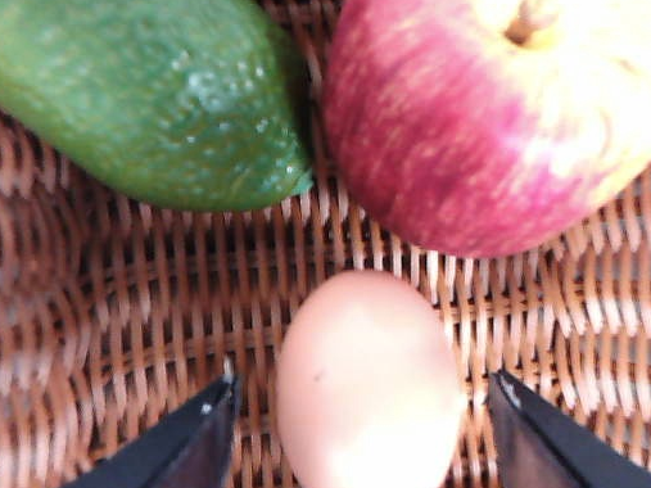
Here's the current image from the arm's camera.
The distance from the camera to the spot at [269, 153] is 123 millimeters.
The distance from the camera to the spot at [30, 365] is 139 millimeters.
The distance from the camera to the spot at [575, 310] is 158 millimeters.
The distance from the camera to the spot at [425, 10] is 96 millimeters.
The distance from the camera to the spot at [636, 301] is 144 millimeters.
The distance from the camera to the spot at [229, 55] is 111 millimeters.
